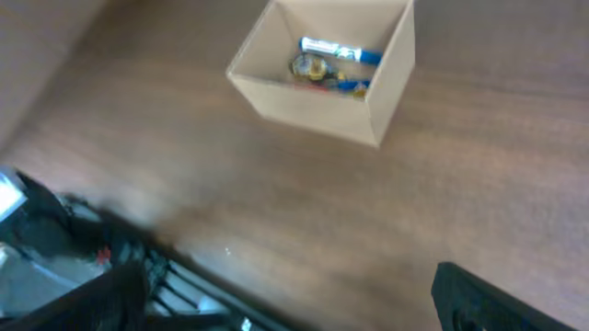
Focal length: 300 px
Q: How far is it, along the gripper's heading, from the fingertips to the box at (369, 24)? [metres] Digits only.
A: 0.346
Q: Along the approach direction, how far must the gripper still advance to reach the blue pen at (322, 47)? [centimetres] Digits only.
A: 40.0
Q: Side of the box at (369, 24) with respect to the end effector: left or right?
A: right
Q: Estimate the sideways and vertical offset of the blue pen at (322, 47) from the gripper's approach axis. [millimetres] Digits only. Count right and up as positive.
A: 42, 46
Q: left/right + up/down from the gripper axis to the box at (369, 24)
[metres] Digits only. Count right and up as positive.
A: 0.096, 0.077
